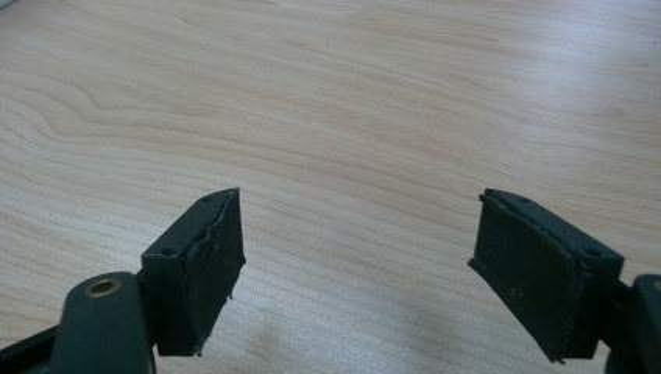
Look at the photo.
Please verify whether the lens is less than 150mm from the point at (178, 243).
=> yes
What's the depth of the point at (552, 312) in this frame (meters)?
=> approximately 0.070m
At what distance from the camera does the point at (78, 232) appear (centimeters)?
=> approximately 14.3cm
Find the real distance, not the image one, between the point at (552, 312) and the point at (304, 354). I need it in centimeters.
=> approximately 7.7cm
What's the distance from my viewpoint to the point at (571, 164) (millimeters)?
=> approximately 170mm
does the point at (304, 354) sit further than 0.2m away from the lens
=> no
